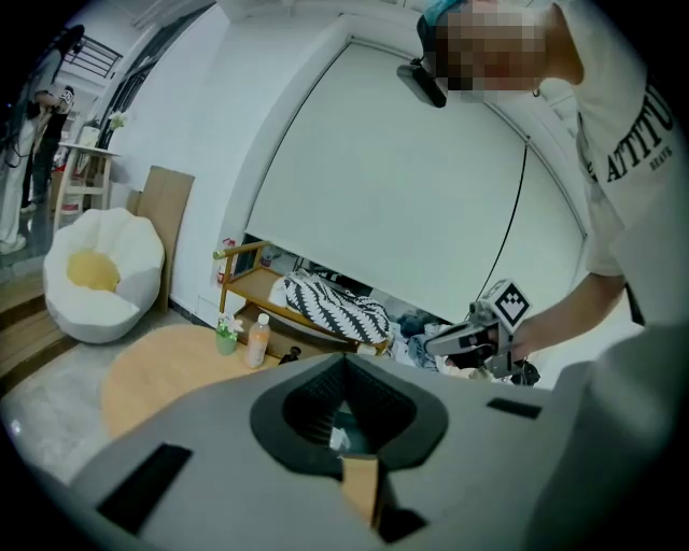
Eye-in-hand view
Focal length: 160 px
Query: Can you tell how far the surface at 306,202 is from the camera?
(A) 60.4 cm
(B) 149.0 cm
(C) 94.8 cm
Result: (C) 94.8 cm
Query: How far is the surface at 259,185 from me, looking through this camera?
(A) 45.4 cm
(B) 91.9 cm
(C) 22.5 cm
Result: (B) 91.9 cm
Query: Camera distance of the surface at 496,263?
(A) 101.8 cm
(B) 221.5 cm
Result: (A) 101.8 cm
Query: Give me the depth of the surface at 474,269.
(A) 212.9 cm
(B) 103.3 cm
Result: (B) 103.3 cm
